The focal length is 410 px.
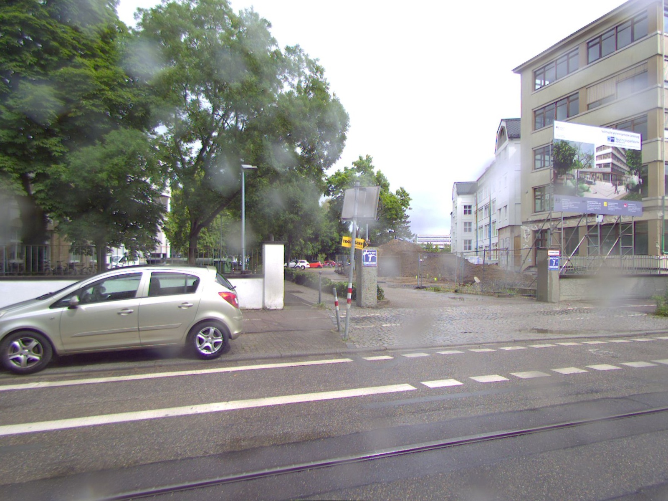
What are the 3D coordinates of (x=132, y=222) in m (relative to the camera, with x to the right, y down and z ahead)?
(-8.75, -1.18, 17.72)

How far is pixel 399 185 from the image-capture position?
4261 cm

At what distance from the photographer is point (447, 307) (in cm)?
1277

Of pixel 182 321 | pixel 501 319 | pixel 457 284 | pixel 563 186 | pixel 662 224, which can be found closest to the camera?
pixel 182 321

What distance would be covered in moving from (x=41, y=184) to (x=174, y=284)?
1439 cm

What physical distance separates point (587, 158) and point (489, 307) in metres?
8.49

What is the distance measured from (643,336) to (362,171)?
36.1m

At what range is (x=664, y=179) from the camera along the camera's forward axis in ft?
126

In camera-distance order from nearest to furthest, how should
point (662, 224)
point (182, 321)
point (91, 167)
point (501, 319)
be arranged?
point (182, 321), point (501, 319), point (91, 167), point (662, 224)

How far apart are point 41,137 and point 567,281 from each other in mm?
21328

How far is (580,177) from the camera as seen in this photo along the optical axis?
17.0 m

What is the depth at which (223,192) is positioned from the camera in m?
17.8

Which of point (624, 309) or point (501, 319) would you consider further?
point (624, 309)

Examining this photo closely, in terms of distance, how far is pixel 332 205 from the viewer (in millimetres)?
42529

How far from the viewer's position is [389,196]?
40251mm

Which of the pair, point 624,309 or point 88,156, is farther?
point 88,156

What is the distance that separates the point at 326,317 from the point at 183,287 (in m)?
4.33

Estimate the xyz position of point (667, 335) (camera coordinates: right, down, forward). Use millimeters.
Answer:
(7199, 1776, 8983)

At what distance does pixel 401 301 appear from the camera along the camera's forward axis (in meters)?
13.9

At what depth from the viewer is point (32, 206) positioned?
19.7m

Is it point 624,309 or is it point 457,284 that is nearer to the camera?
point 624,309

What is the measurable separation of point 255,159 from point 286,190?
176 cm

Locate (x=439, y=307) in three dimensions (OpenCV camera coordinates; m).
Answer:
(3.18, 1.68, 12.48)
